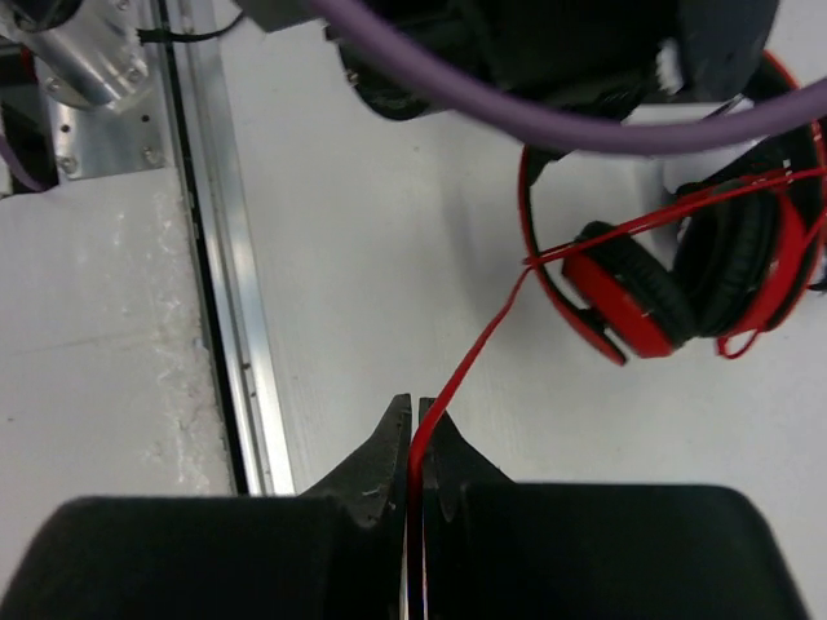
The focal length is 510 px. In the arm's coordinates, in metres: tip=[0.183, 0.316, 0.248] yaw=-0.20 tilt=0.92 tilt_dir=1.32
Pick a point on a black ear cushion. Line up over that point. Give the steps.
Black ear cushion: pixel (725, 252)
Spot straight below the gripper: (394, 366)
Offset right in the image: about 0.178 m
Offset up in the image: about 0.066 m
Image right, in the arm's axes = (cos(yaw), sin(yaw)) = (cos(-0.20), sin(-0.20)) = (0.980, -0.199)
Image up, in the arm's axes = (-sin(yaw), cos(yaw)) = (0.199, 0.980)
Move = offset right * image right + offset up * image up = 0.178 * (0.980, -0.199) + 0.066 * (0.199, 0.980) = (0.188, 0.029) m
New position = tip + move = (0.183, 0.316) + (0.188, 0.029) = (0.371, 0.345) m
Distance to move = sqrt(0.188^2 + 0.029^2) = 0.190 m
Lined up to begin with (within 0.02 m)? 0.190 >= 0.02, so no
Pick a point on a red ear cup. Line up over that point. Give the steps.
Red ear cup: pixel (624, 283)
Spot straight below the gripper: (394, 366)
Offset right in the image: about 0.125 m
Offset up in the image: about 0.049 m
Image right, in the arm's axes = (cos(yaw), sin(yaw)) = (cos(-0.20), sin(-0.20)) = (0.980, -0.199)
Image up, in the arm's axes = (-sin(yaw), cos(yaw)) = (0.199, 0.980)
Move = offset right * image right + offset up * image up = 0.125 * (0.980, -0.199) + 0.049 * (0.199, 0.980) = (0.132, 0.023) m
New position = tip + move = (0.183, 0.316) + (0.132, 0.023) = (0.315, 0.339) m
Distance to move = sqrt(0.132^2 + 0.023^2) = 0.134 m
Lined up to begin with (within 0.02 m)? 0.134 >= 0.02, so no
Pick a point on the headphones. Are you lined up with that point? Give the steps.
Headphones: pixel (739, 277)
Spot straight below the gripper: (394, 366)
Offset right in the image: about 0.184 m
Offset up in the image: about 0.052 m
Image right, in the arm's axes = (cos(yaw), sin(yaw)) = (cos(-0.20), sin(-0.20)) = (0.980, -0.199)
Image up, in the arm's axes = (-sin(yaw), cos(yaw)) = (0.199, 0.980)
Move = offset right * image right + offset up * image up = 0.184 * (0.980, -0.199) + 0.052 * (0.199, 0.980) = (0.191, 0.014) m
New position = tip + move = (0.183, 0.316) + (0.191, 0.014) = (0.374, 0.330) m
Distance to move = sqrt(0.191^2 + 0.014^2) = 0.192 m
Lined up (within 0.02 m)? 0.192 >= 0.02, so no
